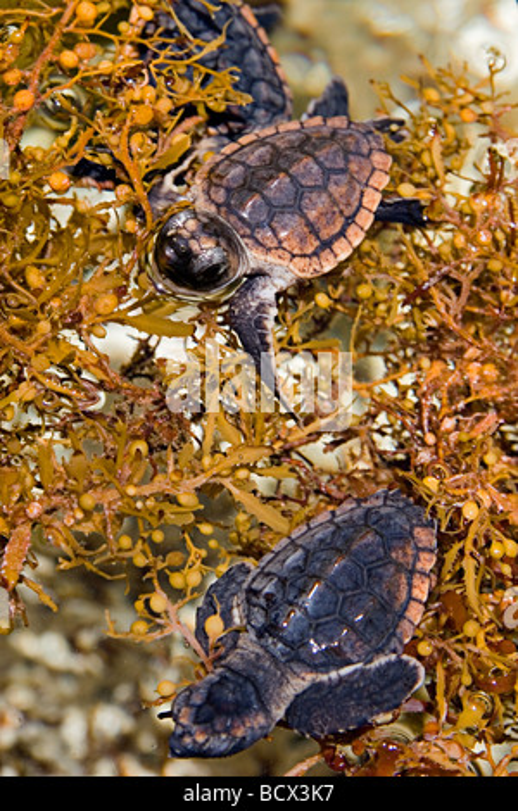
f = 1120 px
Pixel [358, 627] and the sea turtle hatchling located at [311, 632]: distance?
0.9 cm
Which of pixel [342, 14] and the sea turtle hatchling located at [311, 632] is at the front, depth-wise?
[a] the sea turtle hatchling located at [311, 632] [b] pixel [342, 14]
[a] the sea turtle hatchling located at [311, 632]
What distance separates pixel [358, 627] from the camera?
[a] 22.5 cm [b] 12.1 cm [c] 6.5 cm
[a] 22.5 cm
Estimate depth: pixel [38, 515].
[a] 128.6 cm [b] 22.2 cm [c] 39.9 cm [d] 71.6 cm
[b] 22.2 cm
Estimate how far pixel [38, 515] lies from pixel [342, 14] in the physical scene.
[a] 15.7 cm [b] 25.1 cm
[a] 15.7 cm
